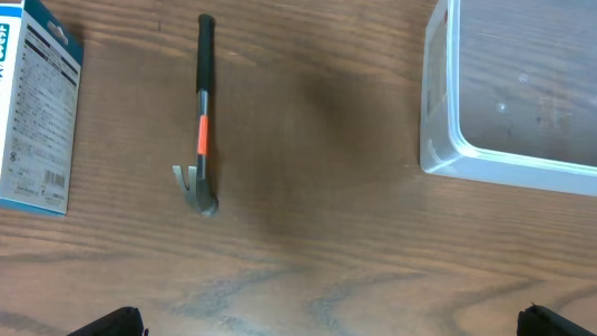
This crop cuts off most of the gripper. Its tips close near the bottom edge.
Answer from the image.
Operator: What is the lateral distance, with direction, from the gripper tips to the container near [558, 94] in inches?
Robot: right: 9.1
Operator: Looking at the image, how far left or right of the fingertips is the small printed box near [33, 57] in inches?
Robot: left: 8.5
Operator: Project the fingertip-to-container near [558, 94] vector onto the approach axis: how long is it in inches? Number only.
Robot: 12.7
Operator: In the wrist camera, up or down from the end effector centerline, how far is the small printed box near [33, 57] in inches?
Robot: up: 1.9
